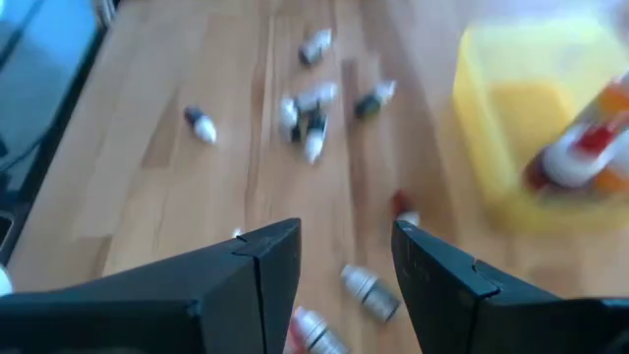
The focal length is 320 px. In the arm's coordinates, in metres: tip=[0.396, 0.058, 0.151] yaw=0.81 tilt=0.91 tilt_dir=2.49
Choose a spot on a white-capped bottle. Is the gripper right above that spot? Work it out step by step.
White-capped bottle: pixel (366, 286)
Spot straight below the gripper: (362, 305)
Gap right in the image ≈ 0.004 m
Gap up in the image ≈ 0.012 m
Image right, in the arm's axes = (cos(yaw), sin(yaw)) = (cos(0.81), sin(0.81)) = (0.689, 0.724)
Image up, in the arm's axes = (-sin(yaw), cos(yaw)) = (-0.724, 0.689)
Move = gap right * image right + gap up * image up = 0.004 * (0.689, 0.724) + 0.012 * (-0.724, 0.689) = (-0.006, 0.011) m
New position = tip + move = (0.396, 0.058) + (-0.006, 0.011) = (0.390, 0.069) m
Distance to move = sqrt((-0.006)^2 + 0.011^2) = 0.013 m
Lined up (within 0.02 m)? 0.013 < 0.02, so yes
